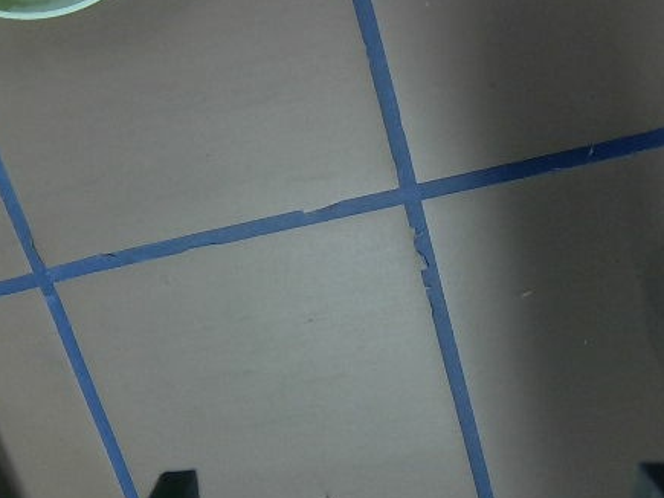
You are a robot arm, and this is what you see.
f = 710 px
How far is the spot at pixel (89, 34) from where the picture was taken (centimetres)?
Around 40.4 centimetres.
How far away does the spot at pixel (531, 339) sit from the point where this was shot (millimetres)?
Depth: 420 millimetres.
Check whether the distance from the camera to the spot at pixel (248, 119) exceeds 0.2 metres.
yes
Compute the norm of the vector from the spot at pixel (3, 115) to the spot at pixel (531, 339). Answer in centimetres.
roughly 34.4 centimetres
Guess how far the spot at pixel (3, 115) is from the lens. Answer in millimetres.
It's about 430 millimetres away.
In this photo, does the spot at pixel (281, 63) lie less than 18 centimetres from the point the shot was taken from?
no
